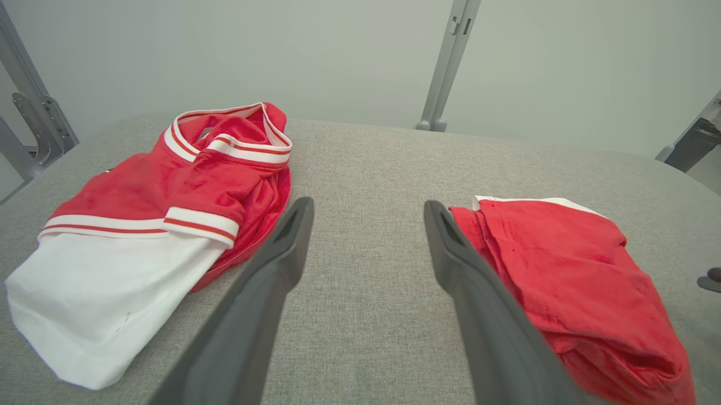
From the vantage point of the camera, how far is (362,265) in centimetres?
23.1

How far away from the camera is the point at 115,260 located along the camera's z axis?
18.3 centimetres

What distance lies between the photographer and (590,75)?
71.0cm

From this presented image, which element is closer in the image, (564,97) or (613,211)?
(613,211)

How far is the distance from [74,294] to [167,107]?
0.646 metres

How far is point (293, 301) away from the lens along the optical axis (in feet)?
0.668

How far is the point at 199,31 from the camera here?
1.851 ft

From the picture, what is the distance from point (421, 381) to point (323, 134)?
315 millimetres

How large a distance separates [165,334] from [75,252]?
0.280 feet

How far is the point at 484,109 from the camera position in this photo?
2.515ft

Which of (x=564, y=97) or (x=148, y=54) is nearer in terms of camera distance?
(x=148, y=54)

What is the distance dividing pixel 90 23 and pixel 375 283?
0.769 m

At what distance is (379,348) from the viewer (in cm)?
18.9

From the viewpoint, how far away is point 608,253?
8.42 inches

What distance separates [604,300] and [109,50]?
0.893 m

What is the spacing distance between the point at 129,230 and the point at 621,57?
105.7 centimetres

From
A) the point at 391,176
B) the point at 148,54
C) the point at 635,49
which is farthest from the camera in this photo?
the point at 635,49

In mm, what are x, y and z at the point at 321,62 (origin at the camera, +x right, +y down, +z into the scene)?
(-88, -306, 633)

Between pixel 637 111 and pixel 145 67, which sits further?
pixel 637 111

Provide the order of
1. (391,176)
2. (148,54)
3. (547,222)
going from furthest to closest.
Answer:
(148,54) > (391,176) > (547,222)

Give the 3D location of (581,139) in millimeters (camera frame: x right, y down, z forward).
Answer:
(699, -173, 846)

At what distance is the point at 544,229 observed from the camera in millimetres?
219

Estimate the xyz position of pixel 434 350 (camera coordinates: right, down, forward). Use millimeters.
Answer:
(53, 111, 192)
